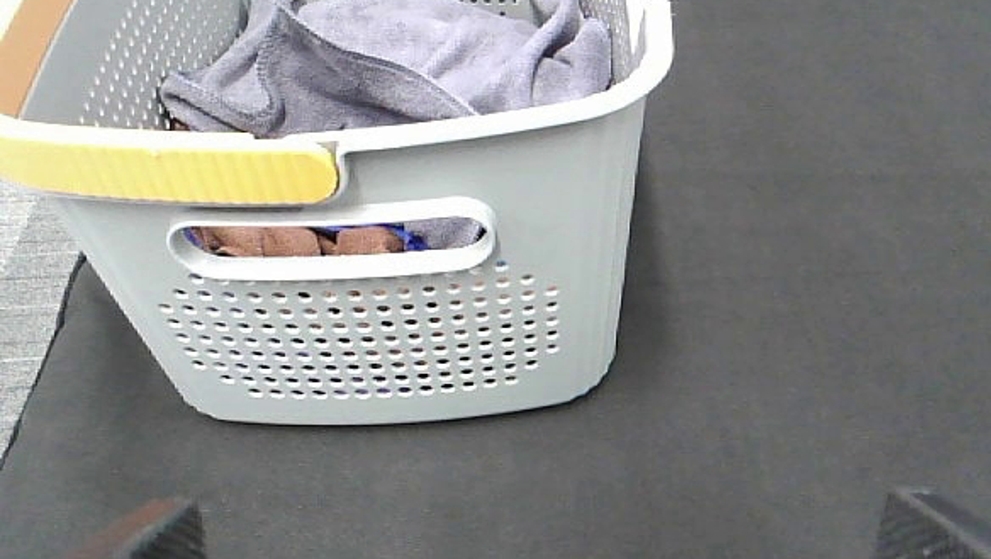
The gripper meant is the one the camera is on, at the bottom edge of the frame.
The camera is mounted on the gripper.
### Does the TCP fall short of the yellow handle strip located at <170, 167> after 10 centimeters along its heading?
yes

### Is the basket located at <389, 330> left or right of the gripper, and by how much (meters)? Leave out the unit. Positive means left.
0.061

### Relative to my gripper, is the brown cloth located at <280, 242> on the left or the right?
left

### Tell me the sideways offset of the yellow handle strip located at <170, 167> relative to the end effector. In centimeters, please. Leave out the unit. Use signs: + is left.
11.9

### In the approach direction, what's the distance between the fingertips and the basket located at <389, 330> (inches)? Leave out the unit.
9.4

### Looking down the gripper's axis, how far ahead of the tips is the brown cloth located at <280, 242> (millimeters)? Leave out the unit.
327

